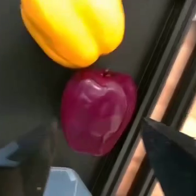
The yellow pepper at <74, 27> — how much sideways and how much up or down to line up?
left 2.0 centimetres; up 5.9 centimetres
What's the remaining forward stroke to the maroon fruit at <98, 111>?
3.8 centimetres
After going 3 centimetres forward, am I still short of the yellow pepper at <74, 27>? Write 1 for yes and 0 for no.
1
